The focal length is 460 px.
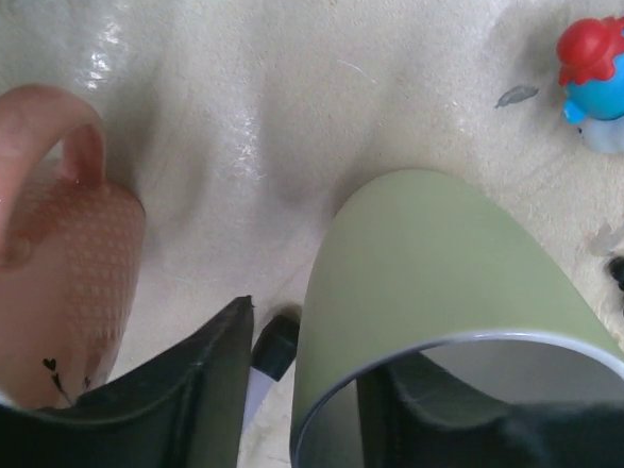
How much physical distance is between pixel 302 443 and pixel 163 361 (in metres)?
0.036

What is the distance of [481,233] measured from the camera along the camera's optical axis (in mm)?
114

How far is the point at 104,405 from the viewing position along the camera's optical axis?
69 mm

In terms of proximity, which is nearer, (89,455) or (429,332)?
(89,455)

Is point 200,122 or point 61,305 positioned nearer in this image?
point 61,305

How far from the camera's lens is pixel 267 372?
0.196 metres

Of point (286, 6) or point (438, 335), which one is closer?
point (438, 335)

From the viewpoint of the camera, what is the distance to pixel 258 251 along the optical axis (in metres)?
0.195

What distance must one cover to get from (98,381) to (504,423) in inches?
4.72

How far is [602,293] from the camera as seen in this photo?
0.653 ft

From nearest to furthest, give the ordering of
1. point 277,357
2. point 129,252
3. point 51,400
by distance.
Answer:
point 51,400 → point 129,252 → point 277,357

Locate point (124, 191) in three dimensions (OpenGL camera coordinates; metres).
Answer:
(-0.072, 0.016, -0.178)

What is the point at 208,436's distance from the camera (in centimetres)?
8.9

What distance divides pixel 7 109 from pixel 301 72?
90mm

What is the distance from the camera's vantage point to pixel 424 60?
152 millimetres

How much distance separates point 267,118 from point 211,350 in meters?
0.094

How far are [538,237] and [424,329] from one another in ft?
0.414

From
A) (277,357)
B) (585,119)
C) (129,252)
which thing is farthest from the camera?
(277,357)

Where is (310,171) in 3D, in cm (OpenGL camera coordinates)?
(0.0, 2.4, -17.5)

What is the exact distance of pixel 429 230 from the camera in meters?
0.116

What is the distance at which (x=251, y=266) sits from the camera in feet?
0.652

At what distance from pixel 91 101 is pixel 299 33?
7.8cm

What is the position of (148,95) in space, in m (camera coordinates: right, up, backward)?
(-0.058, 0.049, -0.163)
